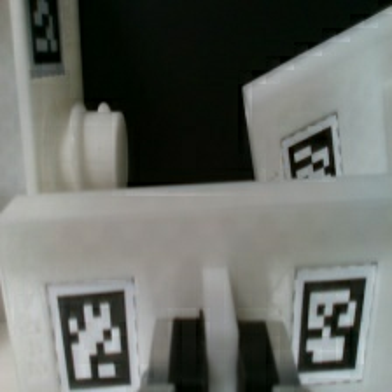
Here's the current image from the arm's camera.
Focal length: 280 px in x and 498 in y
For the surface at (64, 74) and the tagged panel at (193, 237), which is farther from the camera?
the surface at (64, 74)

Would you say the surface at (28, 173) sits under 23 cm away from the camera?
yep

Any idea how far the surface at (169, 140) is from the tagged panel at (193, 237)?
around 7.0 cm

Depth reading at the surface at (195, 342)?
around 7.0 cm

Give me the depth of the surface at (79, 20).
around 13.1 cm

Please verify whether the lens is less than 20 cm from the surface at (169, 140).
yep

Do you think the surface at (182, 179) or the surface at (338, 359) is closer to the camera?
the surface at (338, 359)

